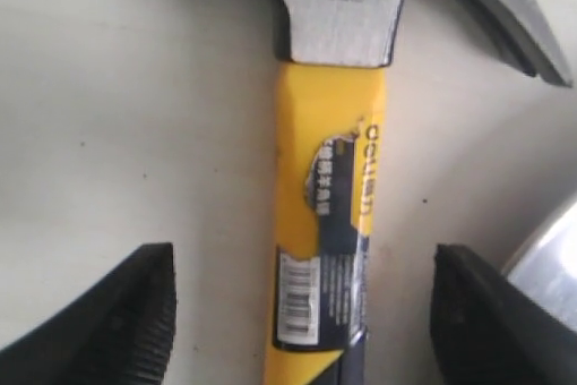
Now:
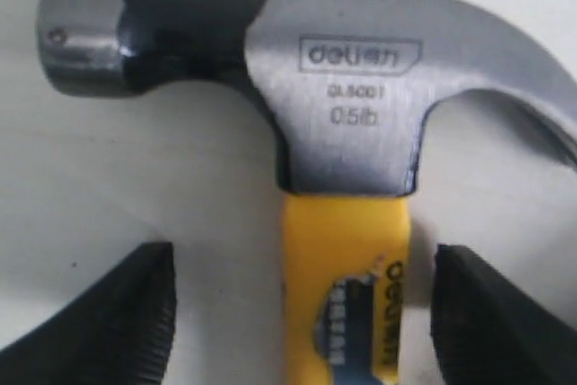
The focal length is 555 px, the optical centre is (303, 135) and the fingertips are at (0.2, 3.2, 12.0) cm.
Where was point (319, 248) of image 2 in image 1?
[311, 110]
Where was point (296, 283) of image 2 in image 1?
[291, 142]
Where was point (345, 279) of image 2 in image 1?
[332, 138]
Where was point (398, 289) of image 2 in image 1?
[374, 149]
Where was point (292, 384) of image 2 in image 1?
[283, 235]
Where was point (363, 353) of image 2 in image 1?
[345, 205]
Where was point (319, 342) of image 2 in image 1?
[309, 195]
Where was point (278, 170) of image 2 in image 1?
[276, 45]
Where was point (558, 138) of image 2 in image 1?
[499, 22]
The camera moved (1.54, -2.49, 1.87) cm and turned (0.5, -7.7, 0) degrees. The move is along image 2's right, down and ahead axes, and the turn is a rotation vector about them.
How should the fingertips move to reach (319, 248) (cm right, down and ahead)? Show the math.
Match in image 1: (311, 110)
Lens distortion: small
Without the rotation = (311, 110) rotated by (-0.5, 7.7, 0) degrees = (386, 115)
Disparity in y = 115 - 248 = -133 px
Pixels from centre = 115 - 135 = -20 px
Depth = (focal length * move down - pixels from centre * move ahead) / disparity = (555 * (-2.49) - (-20) * 1.87) / (-133) = (-1381.95 - (-37.4)) / (-133) = -1344.55 / (-133) = 10.1 cm
Right of the camera = (x - centre x) * depth / focal length = (319 - 303) * 10.1 / 555 = 0.3 cm
Down from the camera = (y - centre y) * depth / focal length = (248 - 135) * 10.1 / 555 = 2.1 cm
Offset = (right, down, depth) - fingertips = (0.3, 2.1, 10.1) - (0.2, 3.2, 12.0) = (0.1, -1.1, -1.9) cm
If I closed now, would that point be between the fingertips? maybe
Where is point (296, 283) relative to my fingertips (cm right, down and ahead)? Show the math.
Match in image 1: (291, 142)
Lens distortion: small
Without the rotation = (291, 142) rotated by (-0.5, 7.7, 0) degrees = (366, 147)
Disparity in y = 147 - 283 = -136 px
Pixels from centre = 147 - 135 = 12 px
Depth = (focal length * move down - pixels from centre * move ahead) / disparity = (555 * (-2.49) - 12 * 1.87) / (-136) = (-1381.95 - 22.44) / (-136) = -1404.39 / (-136) = 10.3 cm
Right of the camera = (x - centre x) * depth / focal length = (296 - 303) * 10.3 / 555 = -0.1 cm
Down from the camera = (y - centre y) * depth / focal length = (283 - 135) * 10.3 / 555 = 2.7 cm
Offset = (right, down, depth) - fingertips = (-0.1, 2.7, 10.3) - (0.2, 3.2, 12.0) = (-0.3, -0.5, -1.7) cm
If I closed now, would that point be between the fingertips? maybe
